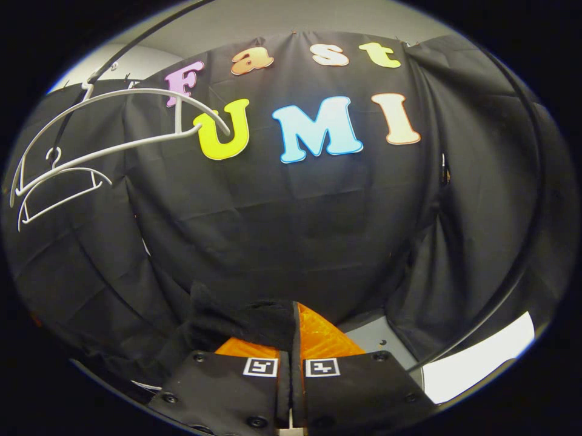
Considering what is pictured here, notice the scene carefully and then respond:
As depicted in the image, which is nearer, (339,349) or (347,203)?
(339,349)

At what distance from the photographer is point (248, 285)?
0.96m

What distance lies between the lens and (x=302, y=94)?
70.2 cm

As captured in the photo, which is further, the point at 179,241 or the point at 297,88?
the point at 179,241

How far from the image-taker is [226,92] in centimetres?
75.1

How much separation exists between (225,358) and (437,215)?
3.198 ft

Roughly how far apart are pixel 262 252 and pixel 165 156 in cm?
80.8

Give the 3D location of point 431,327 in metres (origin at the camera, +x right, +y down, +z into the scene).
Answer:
(0.720, 0.627, 0.637)

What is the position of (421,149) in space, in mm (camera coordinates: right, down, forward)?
(583, -350, 675)

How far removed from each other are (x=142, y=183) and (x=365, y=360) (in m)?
1.33

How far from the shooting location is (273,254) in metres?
0.89

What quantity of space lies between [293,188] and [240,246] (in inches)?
15.76

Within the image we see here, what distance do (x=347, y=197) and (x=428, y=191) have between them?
0.39 metres

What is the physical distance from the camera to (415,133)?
660 mm

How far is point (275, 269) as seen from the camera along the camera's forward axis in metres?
0.91

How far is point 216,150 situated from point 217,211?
33.0cm

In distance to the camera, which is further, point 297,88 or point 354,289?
point 354,289

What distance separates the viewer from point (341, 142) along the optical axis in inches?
28.83

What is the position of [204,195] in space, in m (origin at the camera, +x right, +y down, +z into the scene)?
(-0.421, -0.124, 0.870)

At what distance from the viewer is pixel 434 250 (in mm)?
729

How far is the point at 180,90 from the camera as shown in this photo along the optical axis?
758 millimetres
